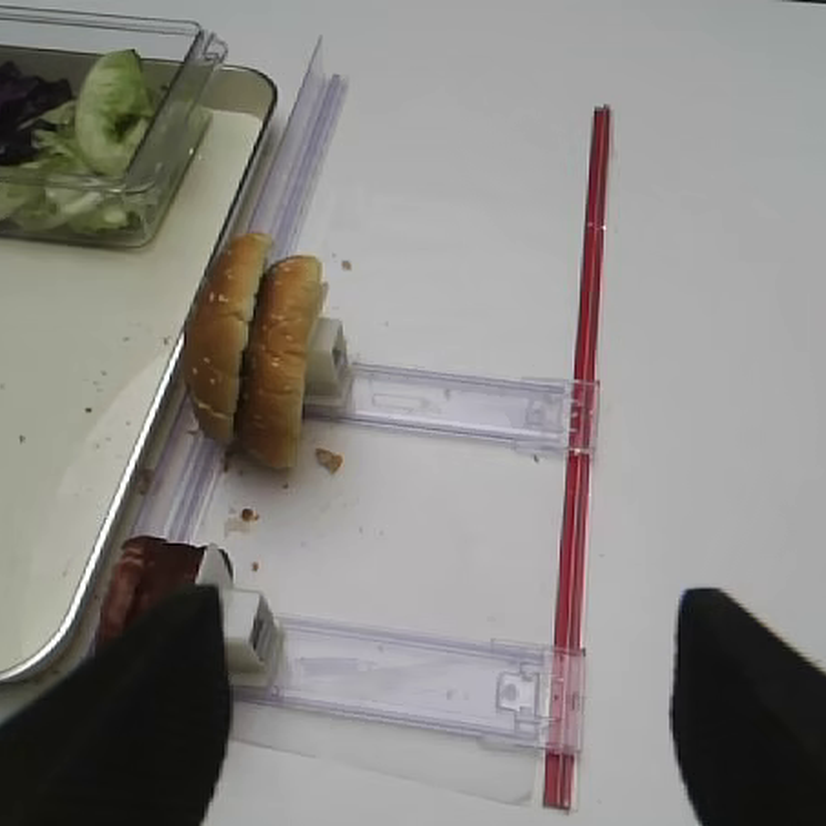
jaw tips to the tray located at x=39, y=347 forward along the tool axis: 31 cm
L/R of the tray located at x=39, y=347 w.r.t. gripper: left
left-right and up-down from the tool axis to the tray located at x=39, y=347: left 20 cm; down 6 cm
